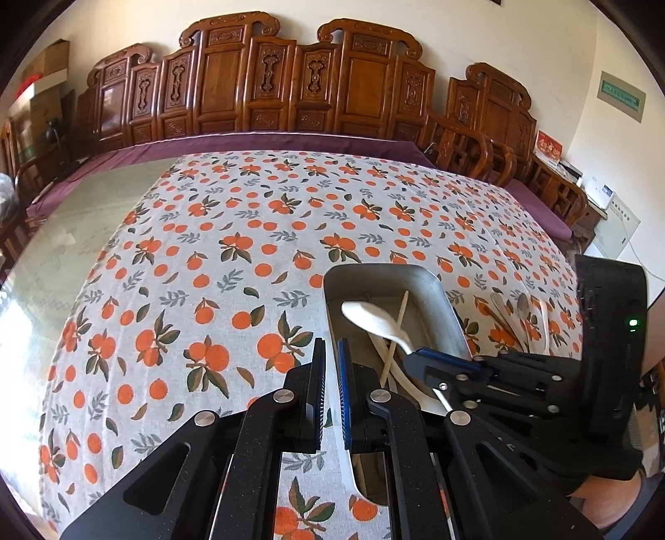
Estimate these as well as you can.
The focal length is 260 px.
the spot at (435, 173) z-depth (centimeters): 61.1
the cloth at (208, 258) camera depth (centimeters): 29.7
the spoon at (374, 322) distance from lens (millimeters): 186
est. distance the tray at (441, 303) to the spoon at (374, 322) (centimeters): 9.4
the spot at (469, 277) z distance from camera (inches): 13.3
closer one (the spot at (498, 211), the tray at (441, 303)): tray at (441, 303)
